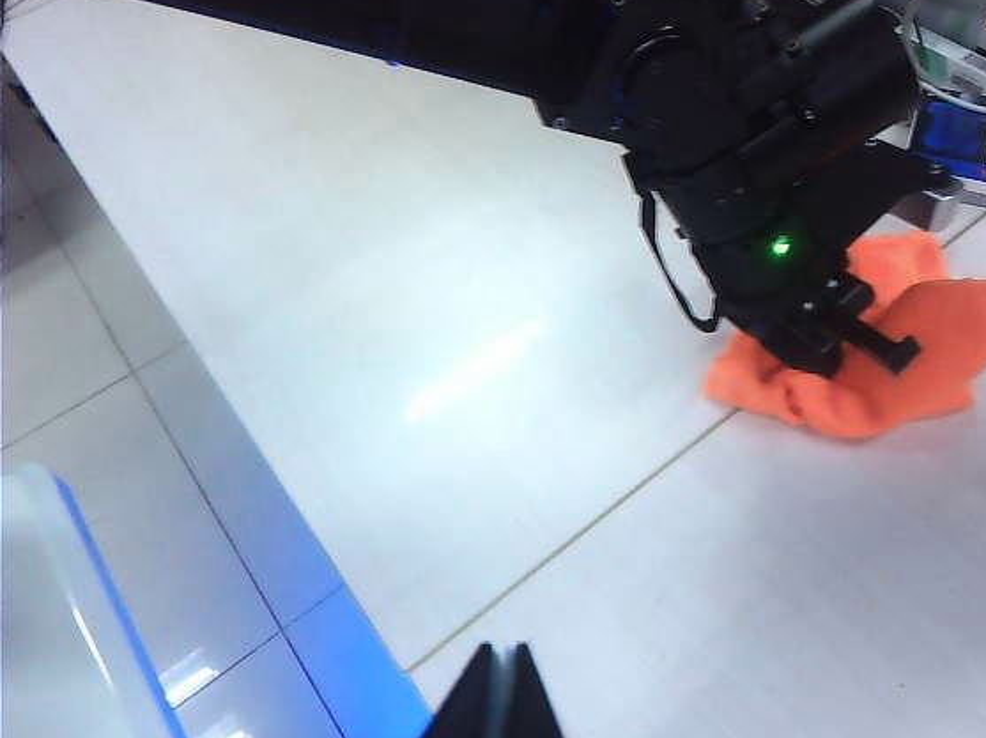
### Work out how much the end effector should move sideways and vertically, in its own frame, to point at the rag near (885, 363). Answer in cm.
15.5 centimetres right, 13.6 centimetres down

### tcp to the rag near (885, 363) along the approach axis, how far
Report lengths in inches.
10.8 inches

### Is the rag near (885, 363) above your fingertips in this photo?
yes

